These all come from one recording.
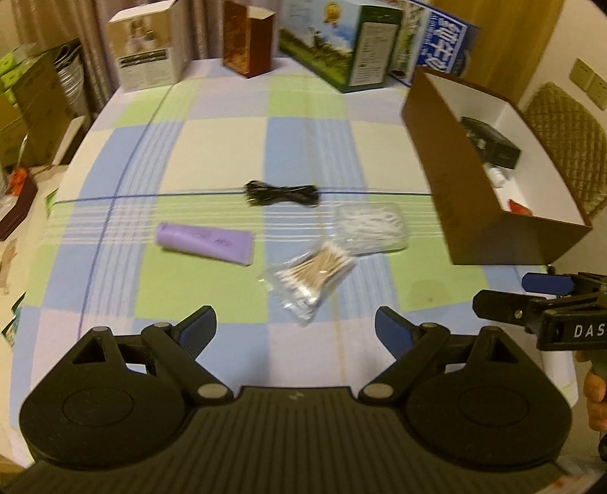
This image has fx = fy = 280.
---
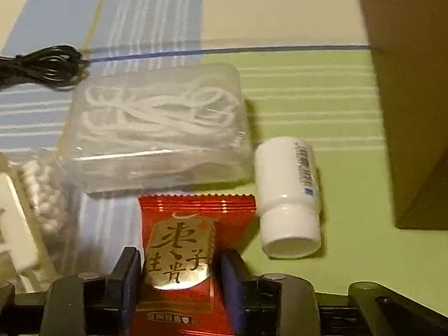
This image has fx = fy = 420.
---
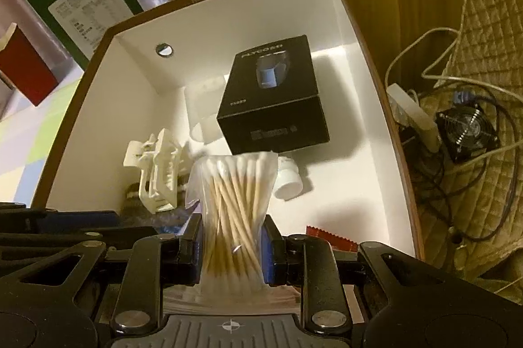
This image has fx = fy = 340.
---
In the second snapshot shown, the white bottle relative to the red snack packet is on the right.
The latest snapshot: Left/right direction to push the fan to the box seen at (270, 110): left.
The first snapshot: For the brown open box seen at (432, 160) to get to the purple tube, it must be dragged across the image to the left.
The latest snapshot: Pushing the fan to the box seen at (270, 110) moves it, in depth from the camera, closer
